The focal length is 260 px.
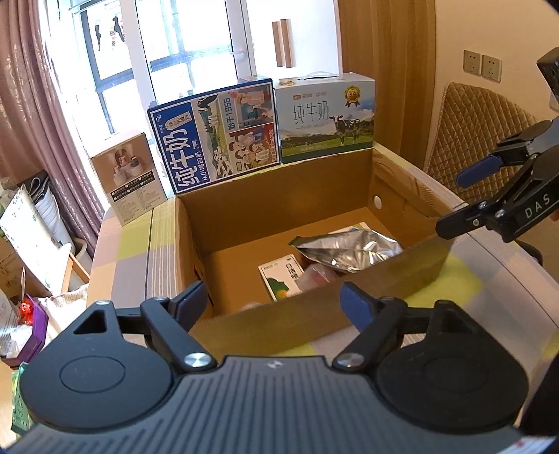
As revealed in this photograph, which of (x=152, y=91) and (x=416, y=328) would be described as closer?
(x=416, y=328)

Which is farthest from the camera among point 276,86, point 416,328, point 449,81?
point 449,81

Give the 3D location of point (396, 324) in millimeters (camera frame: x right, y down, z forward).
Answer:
(42, 36, 78)

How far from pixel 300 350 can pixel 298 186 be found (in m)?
0.244

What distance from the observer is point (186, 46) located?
234.9 centimetres

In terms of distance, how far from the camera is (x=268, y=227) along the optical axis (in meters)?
0.443

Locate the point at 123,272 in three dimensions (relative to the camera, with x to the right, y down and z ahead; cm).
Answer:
(-28.1, 9.5, 42.2)

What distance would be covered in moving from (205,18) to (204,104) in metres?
2.693

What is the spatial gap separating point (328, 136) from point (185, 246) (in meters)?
0.486

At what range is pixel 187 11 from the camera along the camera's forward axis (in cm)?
205.8

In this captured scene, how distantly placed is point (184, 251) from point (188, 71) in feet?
9.817

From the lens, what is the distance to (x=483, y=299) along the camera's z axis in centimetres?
29.2

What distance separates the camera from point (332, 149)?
0.664 m

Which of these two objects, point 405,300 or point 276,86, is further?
point 276,86

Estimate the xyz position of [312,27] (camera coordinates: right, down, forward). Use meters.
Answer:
(0.129, -0.649, 0.688)

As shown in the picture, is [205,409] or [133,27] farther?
[133,27]

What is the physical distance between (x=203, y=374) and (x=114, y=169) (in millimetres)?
531

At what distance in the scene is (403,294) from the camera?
313 mm

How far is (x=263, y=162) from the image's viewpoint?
25.10 inches

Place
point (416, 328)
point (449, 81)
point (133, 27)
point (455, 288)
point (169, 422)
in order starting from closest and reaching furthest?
1. point (169, 422)
2. point (416, 328)
3. point (455, 288)
4. point (449, 81)
5. point (133, 27)

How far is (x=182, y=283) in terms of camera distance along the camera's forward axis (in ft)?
0.794

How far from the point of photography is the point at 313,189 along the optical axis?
422 millimetres

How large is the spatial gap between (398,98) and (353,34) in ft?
1.025
